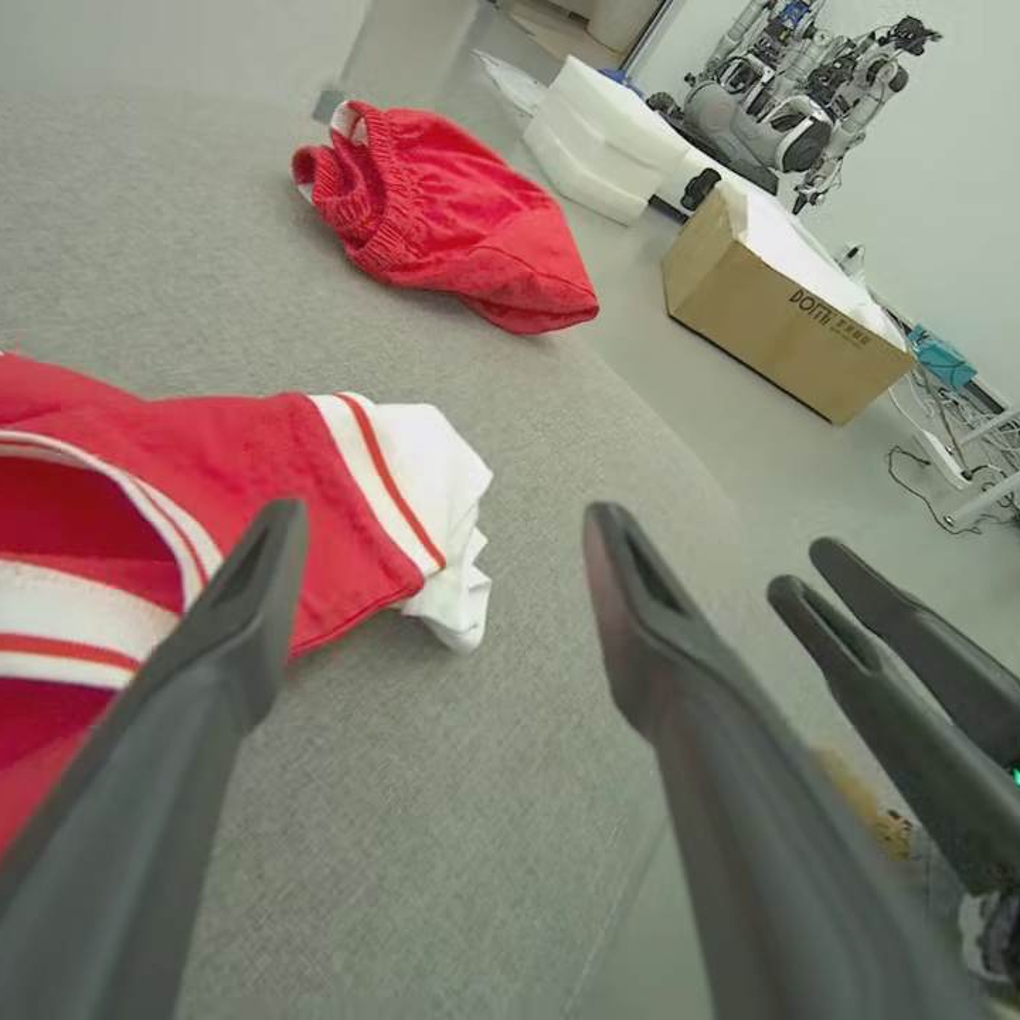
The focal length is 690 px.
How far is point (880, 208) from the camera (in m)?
3.17
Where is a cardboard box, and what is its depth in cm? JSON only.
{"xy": [767, 316], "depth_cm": 170.3}
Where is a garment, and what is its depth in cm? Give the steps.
Location: (452, 228)
Edge pixels: (332, 138), (576, 322)
Span in pixels = √((576 - 332)² + (322 - 138)²) = 306 px
True span ≈ 18.2 cm
Distance from the camera = focal length · true span / span in pixels = 690 · 18.2 / 306 = 41.0 cm
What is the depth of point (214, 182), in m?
0.37
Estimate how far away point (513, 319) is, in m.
0.43
